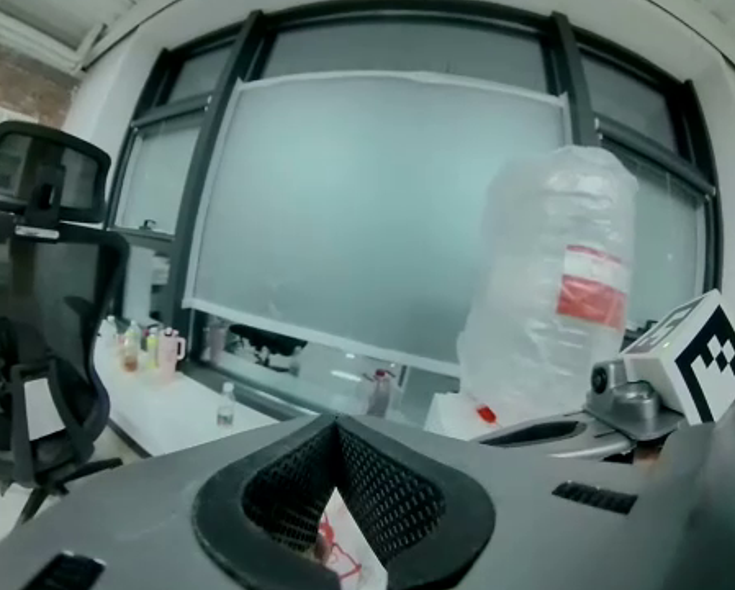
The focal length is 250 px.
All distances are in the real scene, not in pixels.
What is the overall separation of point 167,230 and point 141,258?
1.511 ft

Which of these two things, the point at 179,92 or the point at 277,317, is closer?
the point at 277,317

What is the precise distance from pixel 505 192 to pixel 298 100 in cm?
108.9

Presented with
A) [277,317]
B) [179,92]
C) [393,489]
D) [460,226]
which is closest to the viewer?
[393,489]

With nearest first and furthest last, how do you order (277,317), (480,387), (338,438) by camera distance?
(338,438) < (480,387) < (277,317)

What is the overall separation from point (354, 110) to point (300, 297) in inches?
33.12

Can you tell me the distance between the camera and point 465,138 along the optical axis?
0.862 m

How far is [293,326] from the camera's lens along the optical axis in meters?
1.000

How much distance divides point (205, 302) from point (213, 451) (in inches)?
49.75

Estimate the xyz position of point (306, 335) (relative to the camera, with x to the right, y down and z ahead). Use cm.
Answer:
(-24.7, 16.7, 99.2)

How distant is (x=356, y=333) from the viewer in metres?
0.963

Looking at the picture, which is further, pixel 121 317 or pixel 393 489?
pixel 121 317

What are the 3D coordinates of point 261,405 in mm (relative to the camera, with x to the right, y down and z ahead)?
(-460, 497, 977)

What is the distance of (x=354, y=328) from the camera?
3.158 feet

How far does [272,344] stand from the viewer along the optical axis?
1.129 metres

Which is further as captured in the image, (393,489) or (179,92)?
(179,92)

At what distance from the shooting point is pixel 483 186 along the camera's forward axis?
33.93 inches

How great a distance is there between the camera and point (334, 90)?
36.81 inches

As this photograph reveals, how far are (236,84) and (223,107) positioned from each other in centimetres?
17.9

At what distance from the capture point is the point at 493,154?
2.785ft

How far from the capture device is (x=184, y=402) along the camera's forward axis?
841mm

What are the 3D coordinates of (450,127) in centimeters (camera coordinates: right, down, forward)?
(34.8, -65.8, 86.8)

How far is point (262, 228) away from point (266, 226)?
19 millimetres
